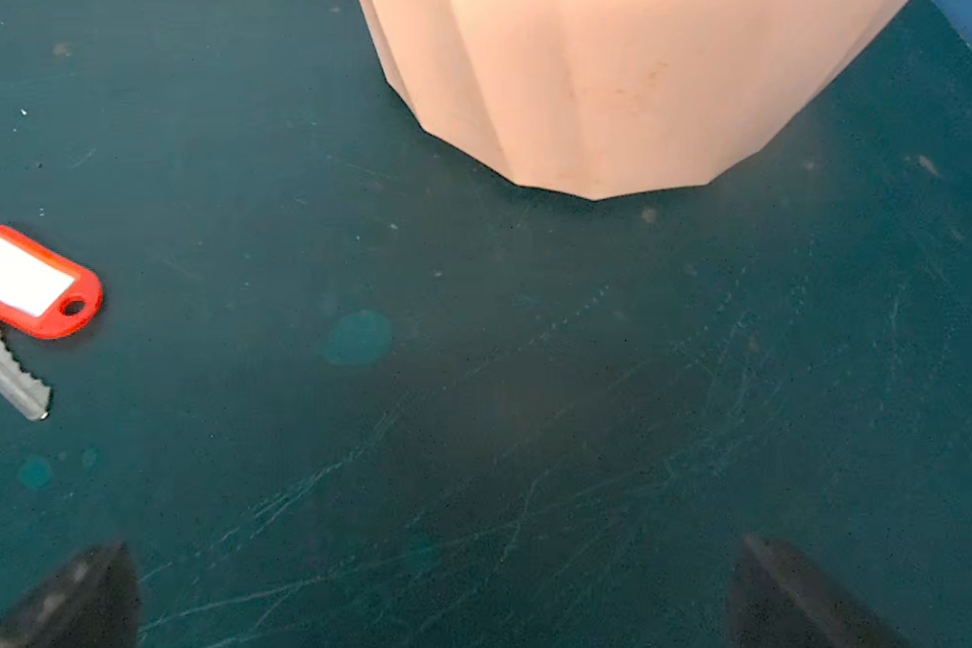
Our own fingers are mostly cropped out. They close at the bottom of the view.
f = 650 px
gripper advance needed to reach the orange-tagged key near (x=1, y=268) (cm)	10.6
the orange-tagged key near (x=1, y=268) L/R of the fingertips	left
